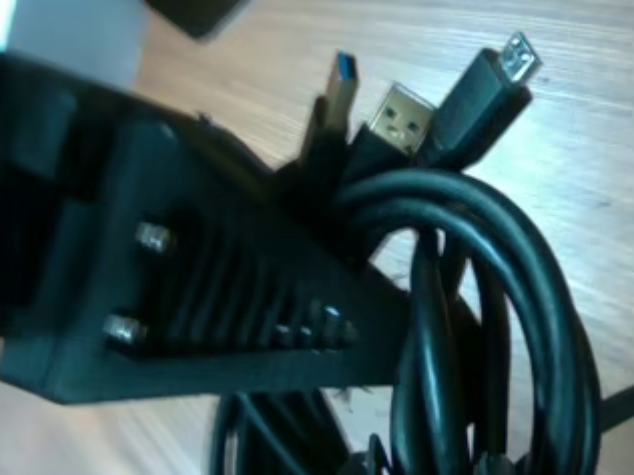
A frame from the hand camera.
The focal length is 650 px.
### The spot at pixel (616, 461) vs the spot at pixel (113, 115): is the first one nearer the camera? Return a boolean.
false

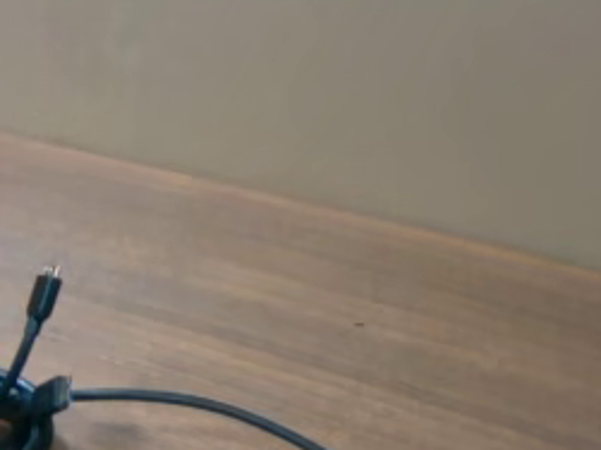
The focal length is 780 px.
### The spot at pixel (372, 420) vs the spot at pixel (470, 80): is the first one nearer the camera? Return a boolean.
true

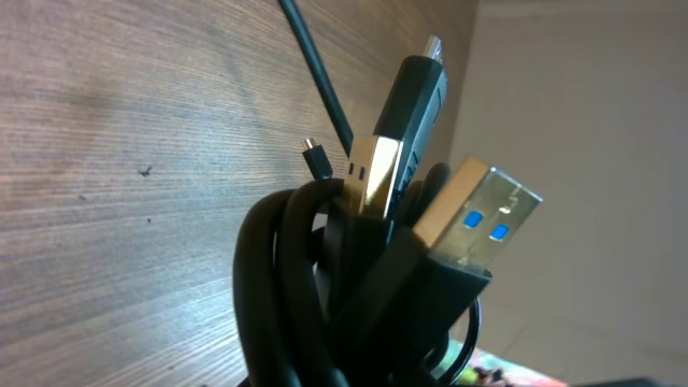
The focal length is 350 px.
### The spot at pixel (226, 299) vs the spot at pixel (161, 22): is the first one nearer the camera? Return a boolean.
false

